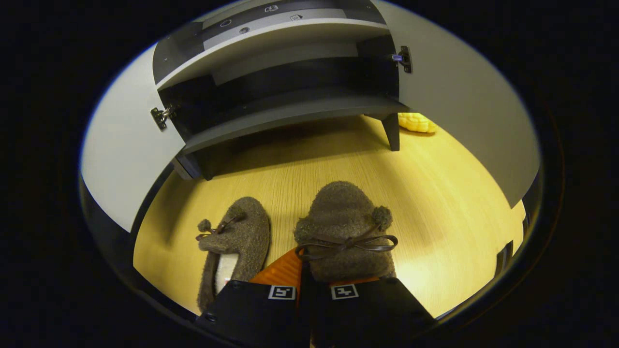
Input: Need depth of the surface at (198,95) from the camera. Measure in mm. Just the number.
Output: 295
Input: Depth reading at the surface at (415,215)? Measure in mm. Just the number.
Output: 195
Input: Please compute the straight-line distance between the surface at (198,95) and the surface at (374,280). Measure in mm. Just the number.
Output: 550
